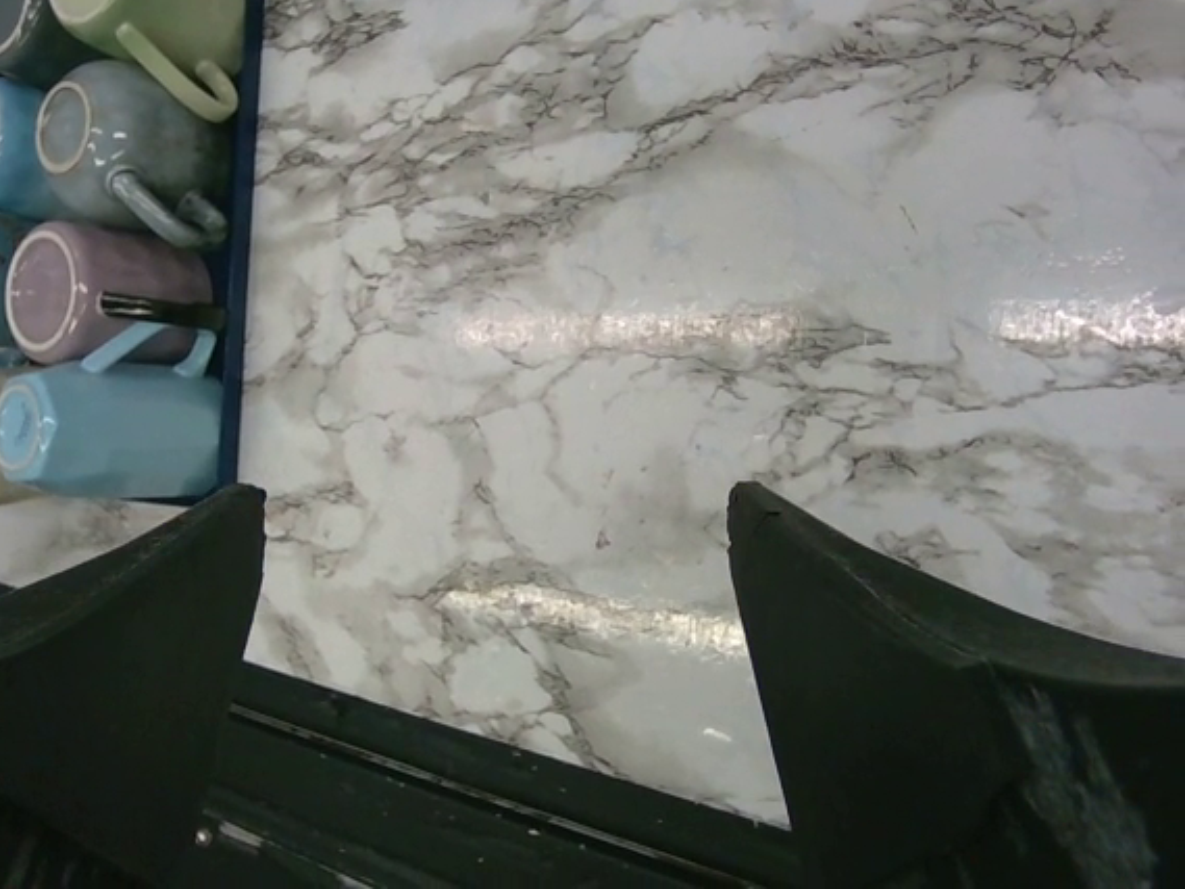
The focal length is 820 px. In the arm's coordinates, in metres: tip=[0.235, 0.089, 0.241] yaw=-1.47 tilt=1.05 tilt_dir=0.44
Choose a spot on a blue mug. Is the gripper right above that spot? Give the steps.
Blue mug: pixel (101, 425)
Where the gripper would land: (778, 478)
Gap right in the picture ≈ -0.333 m
Gap up in the picture ≈ 0.030 m
Picture right, in the arm's axes = (cos(yaw), sin(yaw)) = (cos(-1.47), sin(-1.47)) = (0.101, -0.995)
Picture up, in the arm's axes = (-sin(yaw), cos(yaw)) = (0.995, 0.101)
Move = gap right × picture right + gap up × picture up = -0.333 × (0.101, -0.995) + 0.030 × (0.995, 0.101) = (-0.004, 0.334) m
Target = tip + move = (0.235, 0.089) + (-0.004, 0.334) = (0.231, 0.423) m
Distance to move = √((-0.004)² + 0.334²) = 0.334 m
Lined up (within 0.02 m)? 0.334 ≥ 0.02, so no
